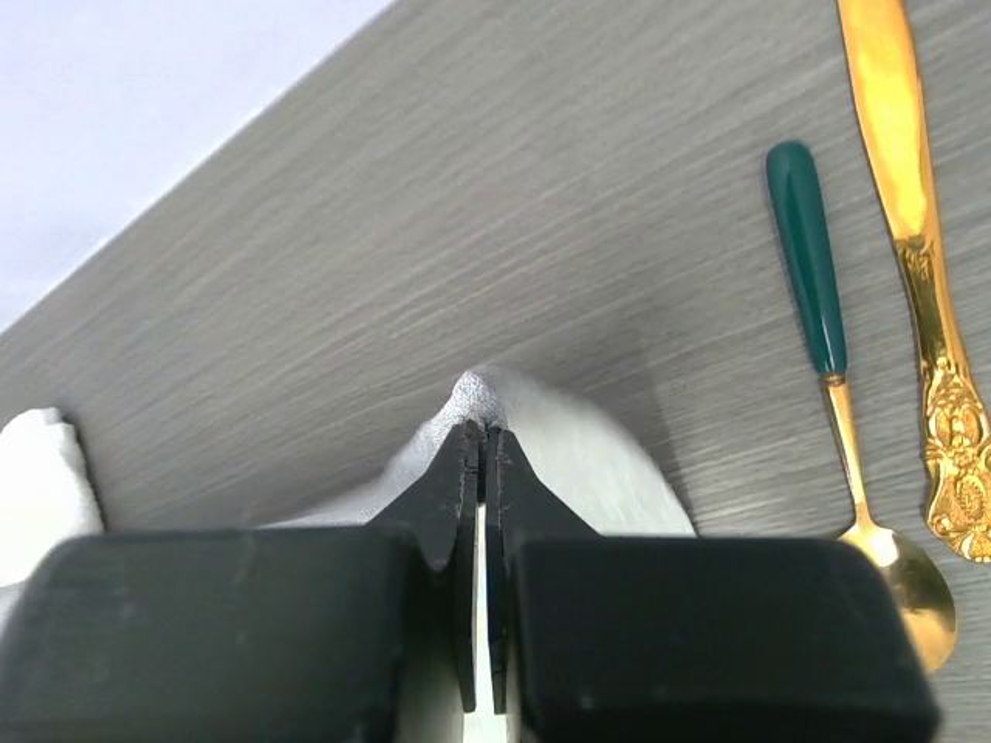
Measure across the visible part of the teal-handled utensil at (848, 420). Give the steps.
Physical span ≈ 18.7 cm
Edge pixels: (766, 161), (928, 670)
Span in the image = √((928 - 766)² + (670 - 161)²) = 534 px
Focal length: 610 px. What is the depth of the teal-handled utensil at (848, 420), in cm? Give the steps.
Depth = focal length × physical span / span in the image = 610 × 18.7 / 534 = 21.4 cm
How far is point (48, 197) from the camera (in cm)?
38.2
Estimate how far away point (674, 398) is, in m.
0.25
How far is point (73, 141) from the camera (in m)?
0.34
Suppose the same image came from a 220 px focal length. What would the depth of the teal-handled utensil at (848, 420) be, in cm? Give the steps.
Depth = focal length × physical span / span in the image = 220 × 18.7 / 534 = 7.7 cm
